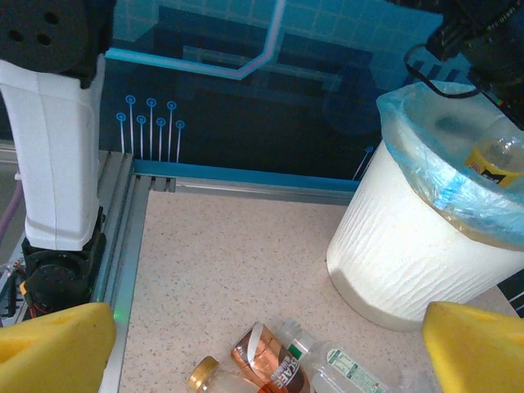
- In a horizontally flipped copy of this photo, is the gold-capped bottle @ 205,377 to the right or left of the white-labelled bottle @ 344,377?
- right
- If a tool sits on the right side of the white-labelled bottle @ 344,377 in the camera's view and pushes it sideways, will the white-labelled bottle @ 344,377 move away from the gripper?
- no
